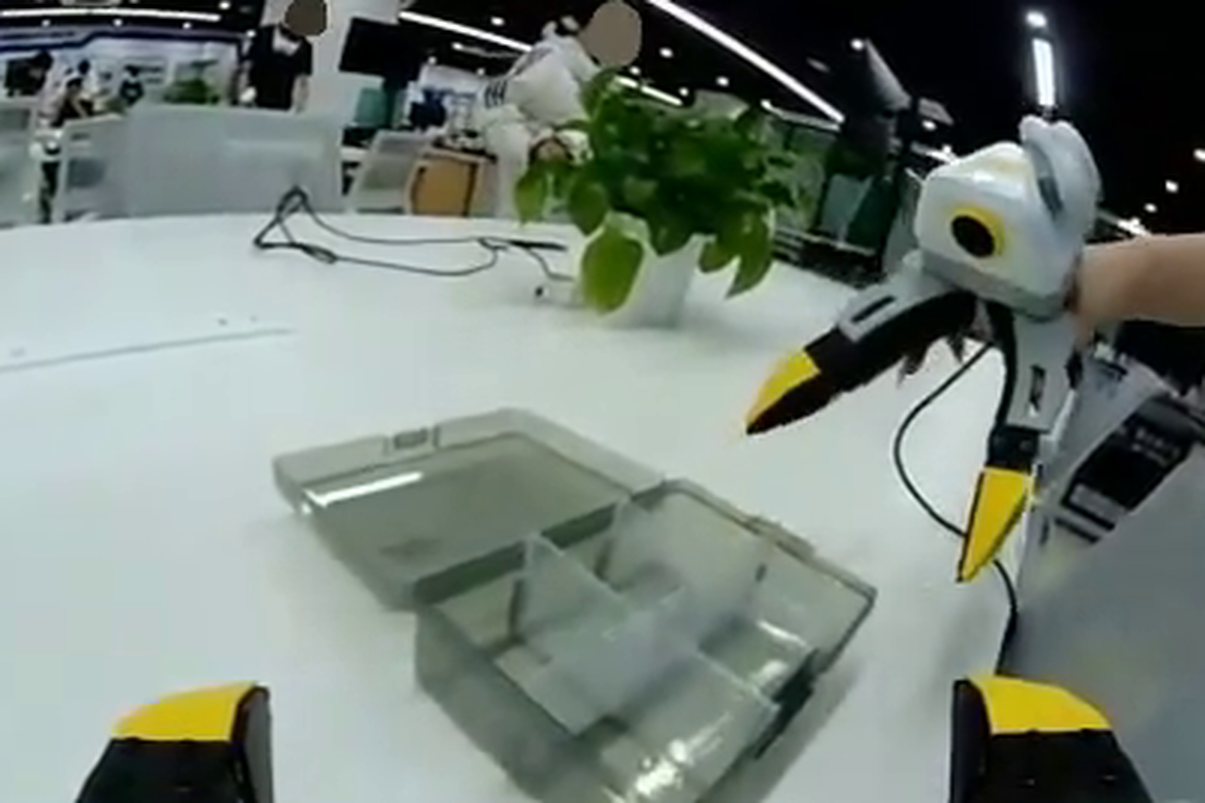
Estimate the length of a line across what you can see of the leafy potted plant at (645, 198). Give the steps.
Real size: about 29.2 cm
Endpoints: (535, 162), (771, 241)
Apparent size = sqrt((771 - 535)^2 + (241 - 162)^2) = 249 px
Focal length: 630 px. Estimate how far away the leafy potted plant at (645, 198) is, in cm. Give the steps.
Depth = focal length * real size / apparent size = 630 * 29.2 / 249 = 73.9 cm
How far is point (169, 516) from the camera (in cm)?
24.8
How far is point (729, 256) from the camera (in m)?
0.72
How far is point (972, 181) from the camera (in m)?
0.22
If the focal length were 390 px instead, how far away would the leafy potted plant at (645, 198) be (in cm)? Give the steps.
Depth = focal length * real size / apparent size = 390 * 29.2 / 249 = 45.7 cm
